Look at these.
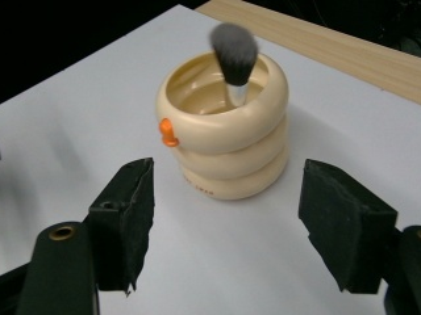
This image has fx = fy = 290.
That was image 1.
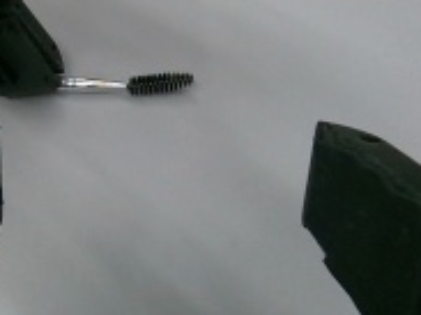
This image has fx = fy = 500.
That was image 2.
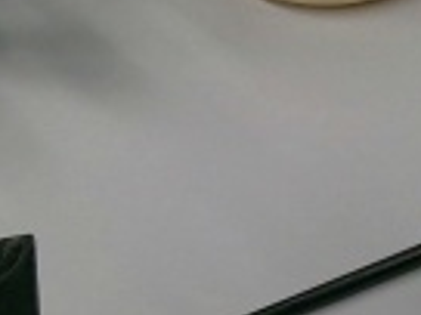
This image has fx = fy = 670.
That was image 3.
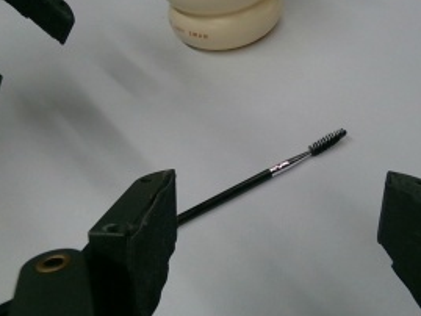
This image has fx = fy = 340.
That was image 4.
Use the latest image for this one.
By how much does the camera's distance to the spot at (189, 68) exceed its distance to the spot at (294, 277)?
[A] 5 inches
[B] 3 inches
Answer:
[A] 5 inches
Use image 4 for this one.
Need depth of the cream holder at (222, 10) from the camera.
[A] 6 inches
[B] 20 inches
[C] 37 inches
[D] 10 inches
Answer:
[D] 10 inches
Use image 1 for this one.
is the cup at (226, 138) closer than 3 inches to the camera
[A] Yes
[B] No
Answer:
[B] No
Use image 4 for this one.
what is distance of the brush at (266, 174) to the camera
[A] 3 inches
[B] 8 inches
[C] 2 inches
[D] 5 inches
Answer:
[B] 8 inches
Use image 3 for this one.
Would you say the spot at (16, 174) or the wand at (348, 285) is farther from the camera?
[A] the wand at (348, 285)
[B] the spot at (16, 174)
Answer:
[B] the spot at (16, 174)
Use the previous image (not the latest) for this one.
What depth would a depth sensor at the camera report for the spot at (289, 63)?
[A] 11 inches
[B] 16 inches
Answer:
[A] 11 inches
